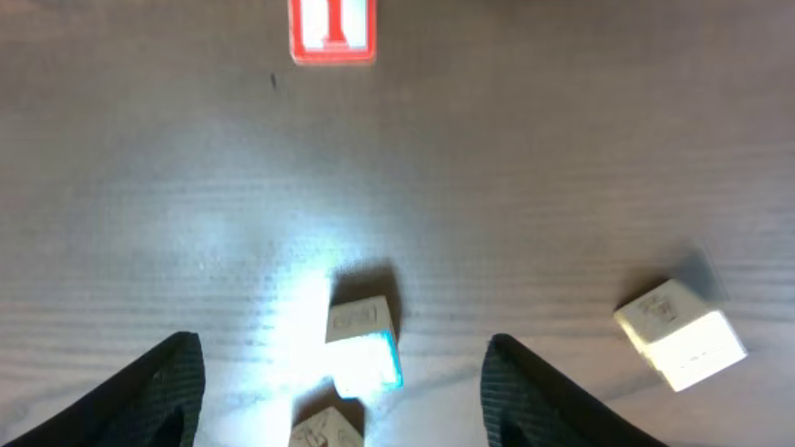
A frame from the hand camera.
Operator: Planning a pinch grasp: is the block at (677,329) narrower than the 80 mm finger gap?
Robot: Yep
